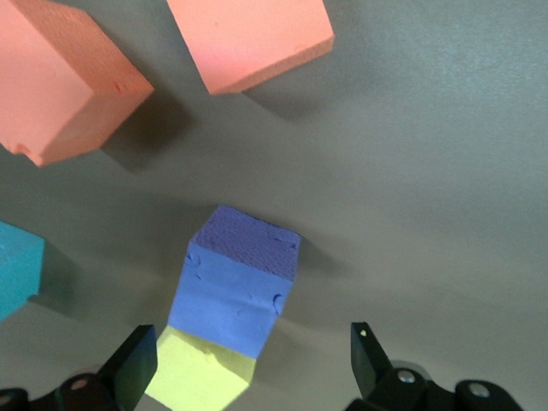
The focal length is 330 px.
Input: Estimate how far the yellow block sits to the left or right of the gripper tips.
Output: Probably 3.6 centimetres left.
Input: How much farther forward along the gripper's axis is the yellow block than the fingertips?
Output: The yellow block: 3.6 centimetres.
